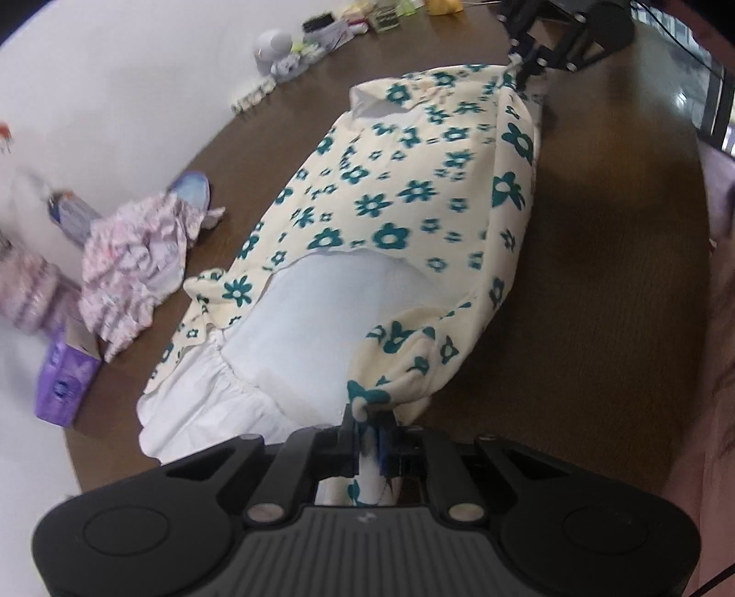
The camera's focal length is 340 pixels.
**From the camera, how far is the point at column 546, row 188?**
9.4 inches

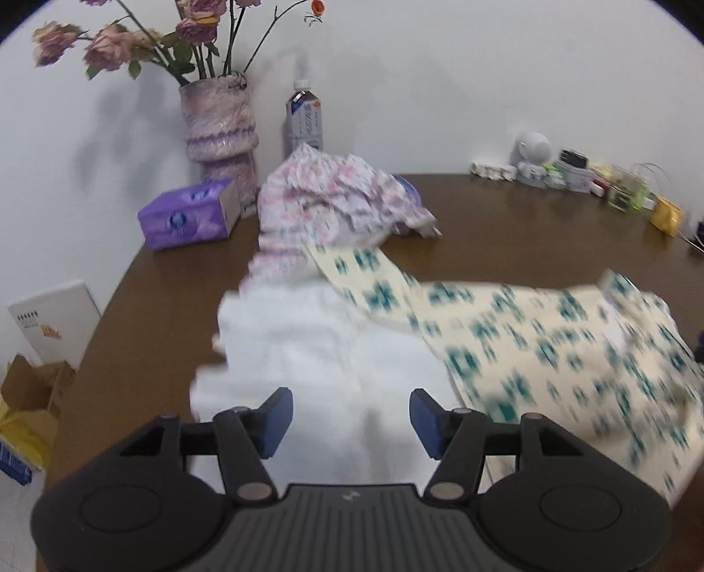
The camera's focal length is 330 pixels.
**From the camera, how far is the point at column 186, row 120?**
16.7 inches

